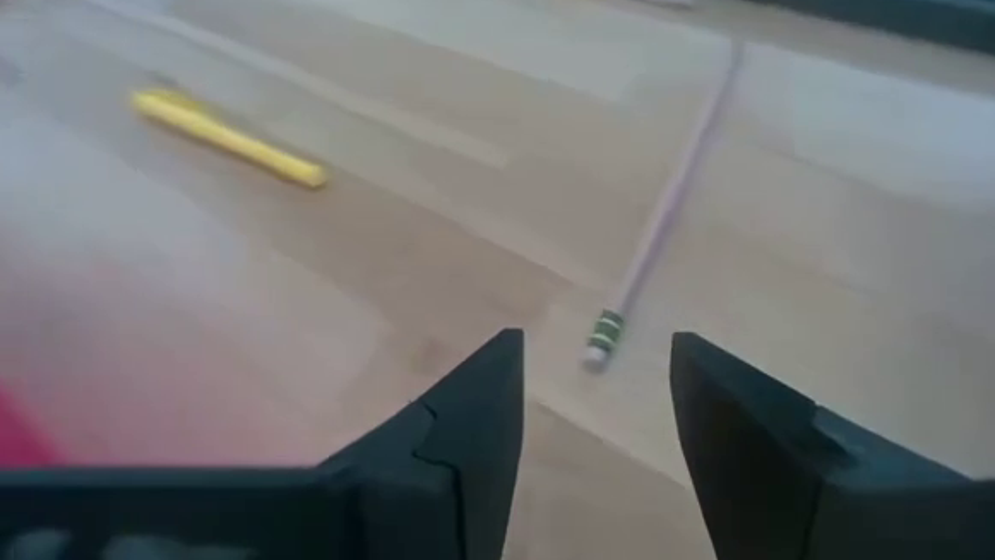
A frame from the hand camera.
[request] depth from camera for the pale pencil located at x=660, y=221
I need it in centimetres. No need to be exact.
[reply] 22
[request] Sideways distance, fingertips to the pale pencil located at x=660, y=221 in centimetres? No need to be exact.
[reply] right 4
